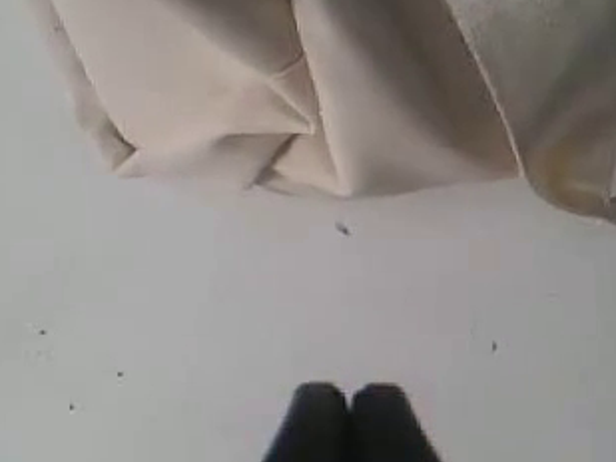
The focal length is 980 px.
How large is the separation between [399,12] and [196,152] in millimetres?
108

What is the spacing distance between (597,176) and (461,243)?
0.230ft

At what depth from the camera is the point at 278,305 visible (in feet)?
1.036

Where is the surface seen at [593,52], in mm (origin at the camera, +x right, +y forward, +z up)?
(65, 220, 40)

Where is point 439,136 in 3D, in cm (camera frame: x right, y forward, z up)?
(3.5, 26.0, 2.5)

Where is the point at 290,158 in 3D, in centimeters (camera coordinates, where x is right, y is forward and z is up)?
(-0.6, 30.5, 2.3)

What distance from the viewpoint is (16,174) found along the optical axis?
33.4 centimetres

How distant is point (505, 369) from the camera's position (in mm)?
304

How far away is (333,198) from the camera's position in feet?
1.054

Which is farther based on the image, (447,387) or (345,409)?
(447,387)

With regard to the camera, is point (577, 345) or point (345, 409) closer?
point (345, 409)

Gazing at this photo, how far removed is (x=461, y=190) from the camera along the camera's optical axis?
0.317 meters

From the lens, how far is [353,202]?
1.050ft

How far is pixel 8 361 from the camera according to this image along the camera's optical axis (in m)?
0.321

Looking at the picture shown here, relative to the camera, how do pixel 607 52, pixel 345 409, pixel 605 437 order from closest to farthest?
pixel 345 409
pixel 607 52
pixel 605 437

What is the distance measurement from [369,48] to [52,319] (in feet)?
0.501

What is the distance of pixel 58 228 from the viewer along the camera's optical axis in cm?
32.9

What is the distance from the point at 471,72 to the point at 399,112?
21 mm

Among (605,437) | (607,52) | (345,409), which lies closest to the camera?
(345,409)

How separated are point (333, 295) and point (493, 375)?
5.6 centimetres

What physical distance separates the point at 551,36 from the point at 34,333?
193 mm

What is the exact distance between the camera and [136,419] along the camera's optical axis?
1.026ft

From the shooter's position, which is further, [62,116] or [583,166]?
[62,116]
